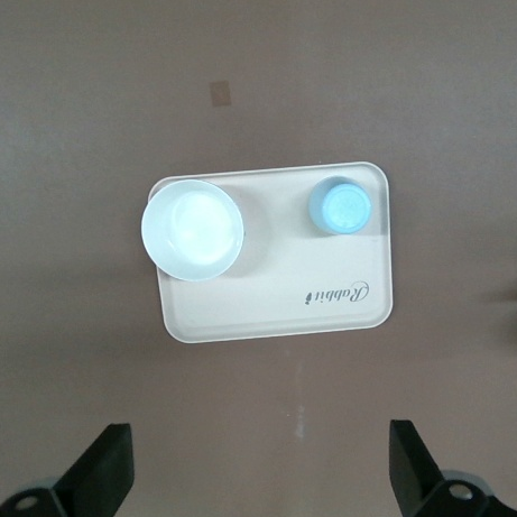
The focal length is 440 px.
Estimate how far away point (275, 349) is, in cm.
59.7
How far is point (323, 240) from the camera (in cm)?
57.2
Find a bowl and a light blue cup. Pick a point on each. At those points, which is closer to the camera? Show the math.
Bowl: pixel (193, 229), depth ~ 54.7 cm
Light blue cup: pixel (340, 206), depth ~ 47.8 cm
Compare the depths: 47.8 < 54.7
Answer: light blue cup
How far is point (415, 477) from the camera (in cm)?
11.6
